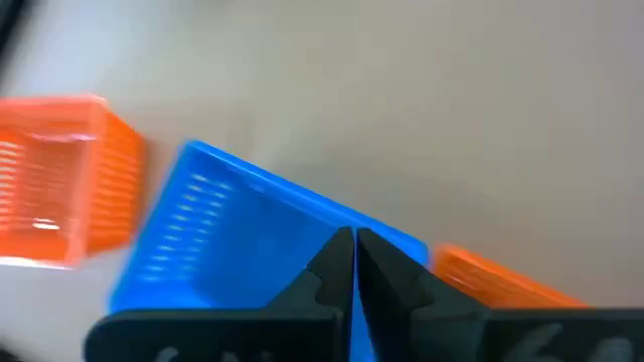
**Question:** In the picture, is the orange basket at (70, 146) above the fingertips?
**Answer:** Yes.

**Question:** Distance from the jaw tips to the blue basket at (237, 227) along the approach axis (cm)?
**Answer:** ~14 centimeters.

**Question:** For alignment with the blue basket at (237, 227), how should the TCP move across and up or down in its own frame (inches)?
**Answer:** 3 inches to the left / 3 inches down.

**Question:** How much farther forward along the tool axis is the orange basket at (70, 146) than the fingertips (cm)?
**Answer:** ~19 centimeters.

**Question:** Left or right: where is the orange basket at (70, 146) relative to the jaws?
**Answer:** Left.

